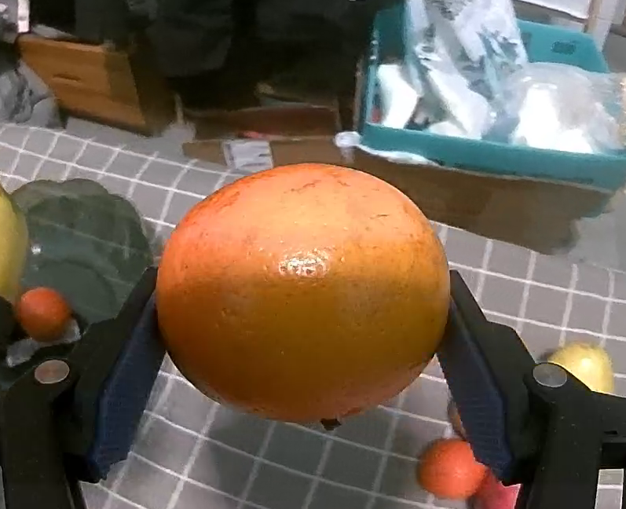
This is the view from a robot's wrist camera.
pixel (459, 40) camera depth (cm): 50.5
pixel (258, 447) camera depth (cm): 31.4
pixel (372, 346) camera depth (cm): 8.5
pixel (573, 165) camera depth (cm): 50.5
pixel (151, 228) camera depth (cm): 41.5
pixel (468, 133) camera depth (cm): 54.4
